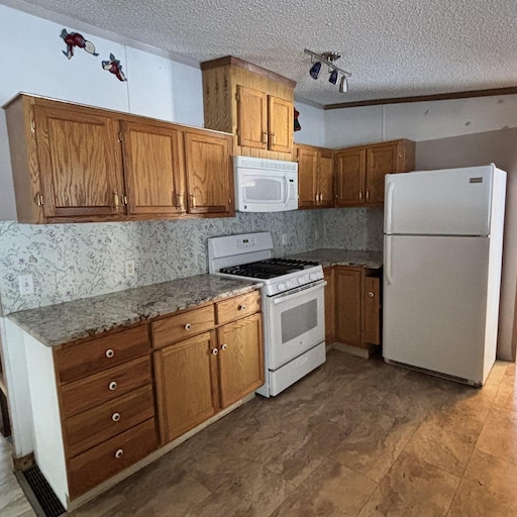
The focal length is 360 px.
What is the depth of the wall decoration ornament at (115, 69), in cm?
241.2
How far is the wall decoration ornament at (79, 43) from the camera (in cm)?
221.5
